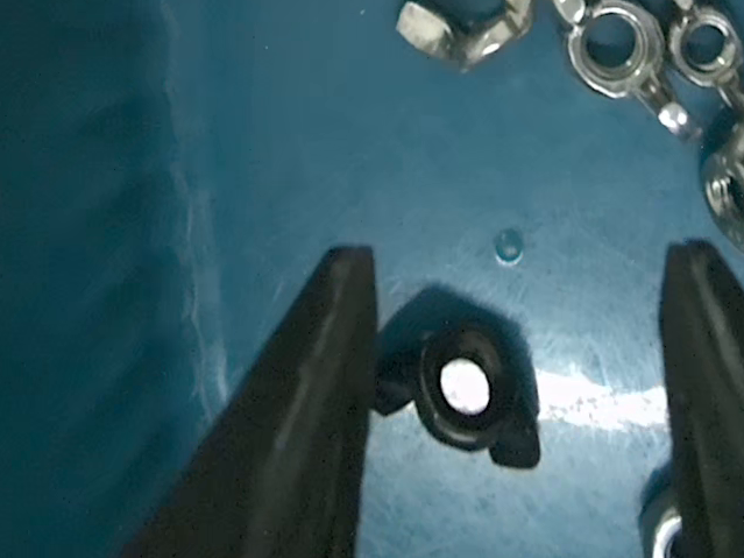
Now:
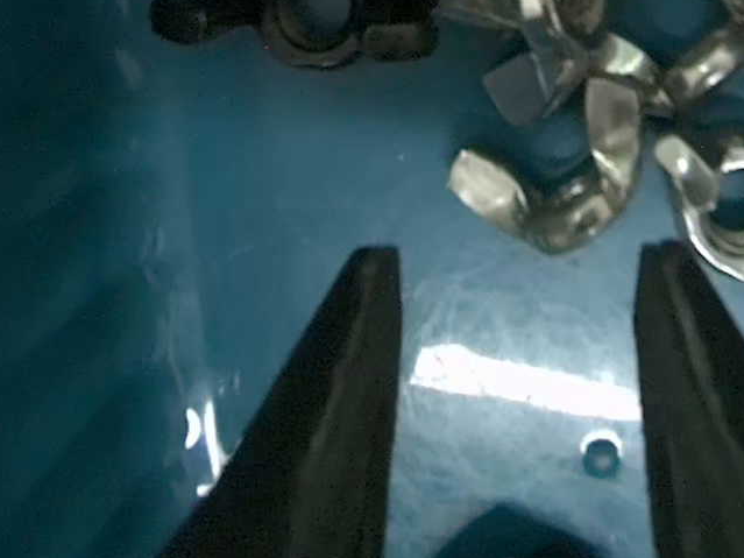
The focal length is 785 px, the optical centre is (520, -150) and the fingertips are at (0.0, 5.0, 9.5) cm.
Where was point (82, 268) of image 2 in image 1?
[121, 80]
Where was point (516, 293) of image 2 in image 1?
[445, 110]
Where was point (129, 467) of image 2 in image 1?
[140, 243]
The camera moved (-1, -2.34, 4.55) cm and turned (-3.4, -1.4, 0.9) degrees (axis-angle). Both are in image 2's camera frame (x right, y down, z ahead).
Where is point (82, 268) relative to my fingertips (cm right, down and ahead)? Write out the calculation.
Same point in image 1: (121, 80)
Lens distortion: small
With the camera's turn undone = (121, 80) rotated by (3.4, 1.4, -0.9) degrees = (154, 34)
Disparity in y = 34 − 268 = -234 px
Pixels from centre = 34 − (-150) = 184 px
Depth = (focal length × move down − pixels from centre × move ahead) / disparity = (785 × (-2.34) − 184 × 4.55) / (-234) = (-1836.9 − 837.2) / (-234) = -2674.1 / (-234) = 11.4 cm
Right of the camera ≈ -6.3 cm
Down from the camera ≈ 5.7 cm
Offset = (right, down, depth) − fingertips = (-6.3, 5.7, 11.4) − (0.0, 5.0, 9.5) = (-6.3, 0.7, 1.9) cm
Would closing now pinch that exact spot? no
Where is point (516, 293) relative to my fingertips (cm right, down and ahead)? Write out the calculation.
Same point in image 1: (445, 110)
Lens distortion: small
With the camera's turn undone = (445, 110) rotated by (3.4, 1.4, -0.9) degrees = (469, 60)
Disparity in y = 60 − 293 = -233 px
Pixels from centre = 60 − (-150) = 210 px
Depth = (focal length × move down − pixels from centre × move ahead) / disparity = (785 × (-2.34) − 210 × 4.55) / (-233) = (-1836.9 − 955.5) / (-233) = -2792.4 / (-233) = 12.0 cm
Right of the camera ≈ -0.1 cm
Down from the camera ≈ 6.3 cm
Offset = (right, down, depth) − fingertips = (-0.1, 6.3, 12.0) − (0.0, 5.0, 9.5) = (-0.1, 1.3, 2.5) cm
Would closing now pinch that exact spot? no
